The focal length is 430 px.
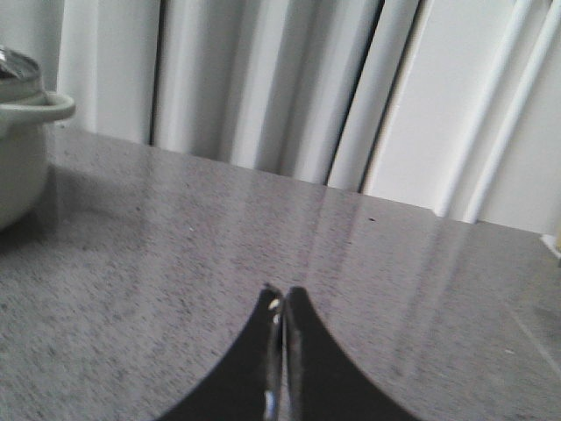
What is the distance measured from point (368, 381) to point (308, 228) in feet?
1.523

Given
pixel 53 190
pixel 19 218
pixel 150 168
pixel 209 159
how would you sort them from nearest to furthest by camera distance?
pixel 19 218 → pixel 53 190 → pixel 150 168 → pixel 209 159

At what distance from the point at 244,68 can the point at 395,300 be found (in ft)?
1.392

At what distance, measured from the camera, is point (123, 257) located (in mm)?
386

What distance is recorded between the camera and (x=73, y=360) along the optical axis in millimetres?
270

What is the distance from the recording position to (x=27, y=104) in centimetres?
33.6

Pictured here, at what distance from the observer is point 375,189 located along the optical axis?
0.729m

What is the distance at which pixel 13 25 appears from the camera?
25.10 inches

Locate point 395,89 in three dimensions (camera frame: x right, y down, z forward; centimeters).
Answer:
(17.6, -17.6, 68.0)

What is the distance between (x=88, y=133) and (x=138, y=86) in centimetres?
10.6

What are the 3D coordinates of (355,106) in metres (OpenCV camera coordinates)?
(0.112, -0.148, 0.671)

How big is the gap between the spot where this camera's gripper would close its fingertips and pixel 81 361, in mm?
210

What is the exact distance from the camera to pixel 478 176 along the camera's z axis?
0.689m

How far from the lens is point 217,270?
40.2cm

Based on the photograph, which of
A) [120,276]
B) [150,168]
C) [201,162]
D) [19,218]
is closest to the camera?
[120,276]

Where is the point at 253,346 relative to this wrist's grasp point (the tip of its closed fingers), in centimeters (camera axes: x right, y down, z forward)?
(-0.7, -0.4, -3.3)

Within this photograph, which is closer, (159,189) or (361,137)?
(159,189)

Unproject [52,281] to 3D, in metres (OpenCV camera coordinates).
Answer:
(-0.178, 0.062, 0.333)

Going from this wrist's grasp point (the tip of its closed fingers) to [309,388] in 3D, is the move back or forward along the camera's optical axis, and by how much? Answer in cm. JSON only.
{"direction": "back", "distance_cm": 4.7}

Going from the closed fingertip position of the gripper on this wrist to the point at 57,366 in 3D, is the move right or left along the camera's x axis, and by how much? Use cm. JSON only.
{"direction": "left", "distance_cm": 13.9}

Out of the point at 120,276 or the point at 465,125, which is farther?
the point at 465,125

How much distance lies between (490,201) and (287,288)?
45.9cm

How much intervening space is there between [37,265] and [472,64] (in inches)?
24.55

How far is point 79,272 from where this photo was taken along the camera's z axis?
351mm

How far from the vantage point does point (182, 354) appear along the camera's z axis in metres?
0.295

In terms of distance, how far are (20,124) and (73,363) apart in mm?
175

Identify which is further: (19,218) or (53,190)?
(53,190)
